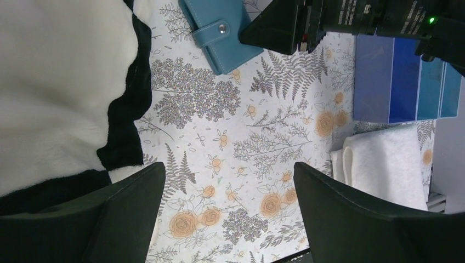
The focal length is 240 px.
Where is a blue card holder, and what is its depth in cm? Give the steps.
Location: (218, 19)
Edges: (194, 40), (249, 17)
Apparent size = √((249 - 194)² + (40 - 17)²) = 60 px
Actual size ≈ 8.0 cm
Depth = focal length · actual size / apparent size = 240 · 8.0 / 60 = 32.0 cm
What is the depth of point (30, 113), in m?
0.126
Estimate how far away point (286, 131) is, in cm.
38.8
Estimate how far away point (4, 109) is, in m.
0.114
